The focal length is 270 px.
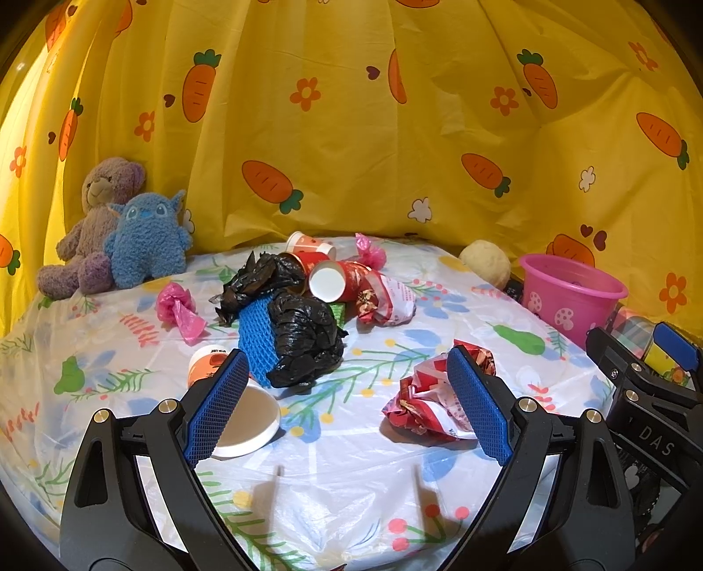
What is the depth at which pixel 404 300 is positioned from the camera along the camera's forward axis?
354 millimetres

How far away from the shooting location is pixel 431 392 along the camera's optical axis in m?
0.175

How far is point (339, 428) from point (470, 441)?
0.113 m

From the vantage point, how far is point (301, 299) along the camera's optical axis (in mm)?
256

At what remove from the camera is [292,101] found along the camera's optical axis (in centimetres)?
50.0

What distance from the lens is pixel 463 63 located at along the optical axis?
1.502ft

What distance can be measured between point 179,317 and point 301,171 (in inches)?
16.44

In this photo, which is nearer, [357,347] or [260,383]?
[260,383]

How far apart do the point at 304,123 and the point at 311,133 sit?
0.034 meters

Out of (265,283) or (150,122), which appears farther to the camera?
(150,122)

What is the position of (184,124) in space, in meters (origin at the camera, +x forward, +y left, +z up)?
(0.435, 0.362, 0.344)

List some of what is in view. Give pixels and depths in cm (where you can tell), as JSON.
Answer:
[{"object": "crumpled red-white wrapper", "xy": [422, 404], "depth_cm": 17.3}, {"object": "yellow carrot-print curtain", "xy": [352, 132], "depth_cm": 48.9}, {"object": "blue foam net", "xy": [257, 338]}, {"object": "floral cover", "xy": [352, 461], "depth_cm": 16.9}, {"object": "white cup", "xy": [246, 422], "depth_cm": 17.0}]

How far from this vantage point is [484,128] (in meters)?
0.559

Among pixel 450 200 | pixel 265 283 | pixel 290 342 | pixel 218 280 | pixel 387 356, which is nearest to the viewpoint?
pixel 290 342

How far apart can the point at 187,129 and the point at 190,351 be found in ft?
1.589

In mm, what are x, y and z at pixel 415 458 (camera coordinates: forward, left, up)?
(169, -53, -139)

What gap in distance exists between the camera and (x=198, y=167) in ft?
1.441

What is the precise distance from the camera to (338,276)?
32.7cm
